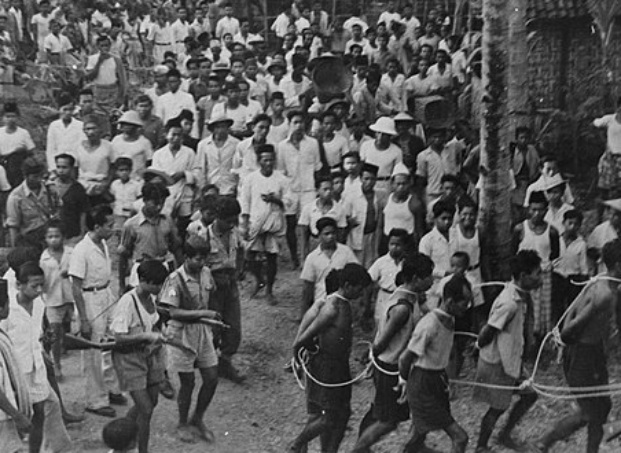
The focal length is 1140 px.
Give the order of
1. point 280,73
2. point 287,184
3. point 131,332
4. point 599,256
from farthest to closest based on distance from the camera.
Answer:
point 280,73, point 287,184, point 599,256, point 131,332

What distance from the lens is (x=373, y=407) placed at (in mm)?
7655

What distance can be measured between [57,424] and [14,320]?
2.97 feet

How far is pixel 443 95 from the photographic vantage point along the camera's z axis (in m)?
14.0

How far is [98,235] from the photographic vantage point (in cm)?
830

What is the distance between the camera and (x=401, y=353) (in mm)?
7496

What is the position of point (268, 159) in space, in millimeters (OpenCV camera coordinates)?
(-384, -611, 10456)

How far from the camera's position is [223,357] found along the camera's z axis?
940 cm

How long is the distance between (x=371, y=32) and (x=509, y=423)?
9.81 m

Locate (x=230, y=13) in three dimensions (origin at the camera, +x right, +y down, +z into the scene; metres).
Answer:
(-1.23, -3.27, 17.47)

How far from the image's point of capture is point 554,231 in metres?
9.18

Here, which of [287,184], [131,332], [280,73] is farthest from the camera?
[280,73]

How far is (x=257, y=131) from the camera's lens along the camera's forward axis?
10.9 metres

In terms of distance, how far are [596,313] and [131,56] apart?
36.1 ft

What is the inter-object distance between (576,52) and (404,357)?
7390mm

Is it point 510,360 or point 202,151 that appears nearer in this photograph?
point 510,360

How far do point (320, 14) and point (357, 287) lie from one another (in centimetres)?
1102

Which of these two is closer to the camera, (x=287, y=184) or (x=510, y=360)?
(x=510, y=360)

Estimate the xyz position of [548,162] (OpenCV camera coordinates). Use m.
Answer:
(2.09, -0.56, 10.02)

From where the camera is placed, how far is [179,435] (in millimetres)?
8228

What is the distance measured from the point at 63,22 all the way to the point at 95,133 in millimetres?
6640

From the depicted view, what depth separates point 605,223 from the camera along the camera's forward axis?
30.3 ft

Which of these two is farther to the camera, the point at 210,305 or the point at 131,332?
the point at 210,305
